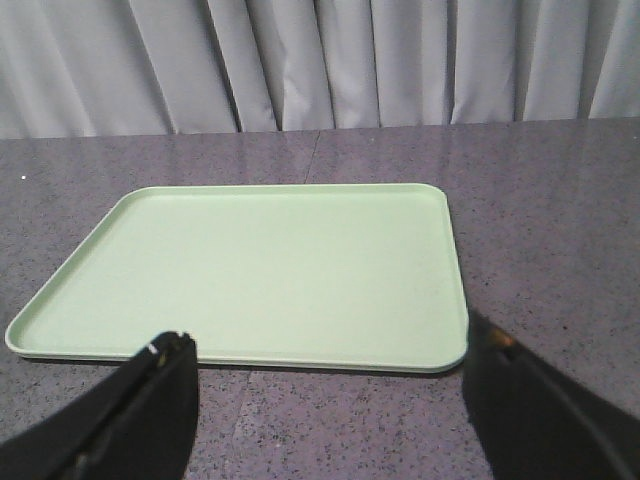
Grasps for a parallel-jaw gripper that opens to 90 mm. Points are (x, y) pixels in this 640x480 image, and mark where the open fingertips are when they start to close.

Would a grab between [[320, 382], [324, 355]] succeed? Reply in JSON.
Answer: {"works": true}

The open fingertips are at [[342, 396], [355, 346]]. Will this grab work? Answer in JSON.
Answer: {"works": true}

